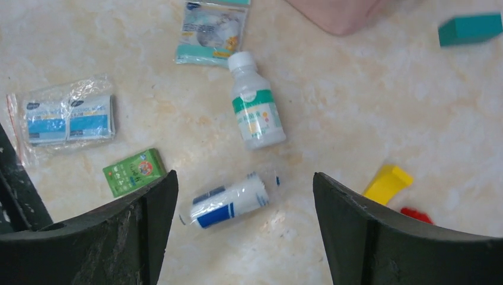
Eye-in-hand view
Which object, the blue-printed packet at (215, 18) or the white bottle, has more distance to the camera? blue-printed packet
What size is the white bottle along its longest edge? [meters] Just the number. 0.101
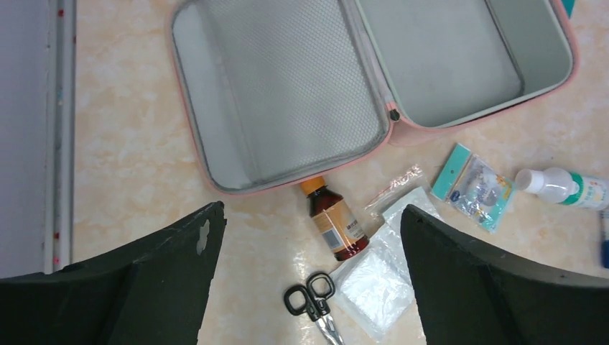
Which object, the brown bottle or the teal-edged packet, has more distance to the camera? teal-edged packet
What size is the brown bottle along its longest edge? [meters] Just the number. 0.095
